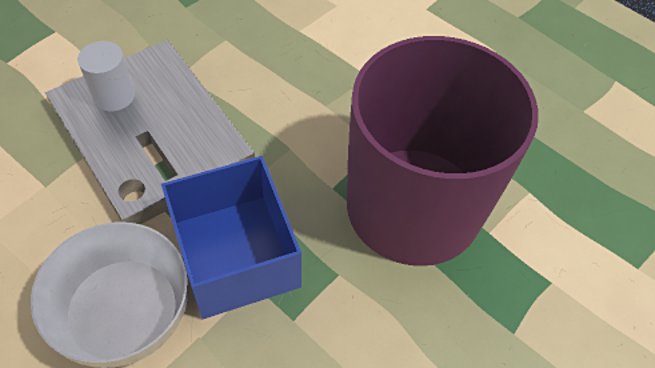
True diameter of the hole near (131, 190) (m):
0.017
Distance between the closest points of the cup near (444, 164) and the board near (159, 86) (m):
0.065
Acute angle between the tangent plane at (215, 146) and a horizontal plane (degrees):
0
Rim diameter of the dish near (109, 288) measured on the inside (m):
0.082
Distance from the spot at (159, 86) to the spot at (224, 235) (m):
0.125
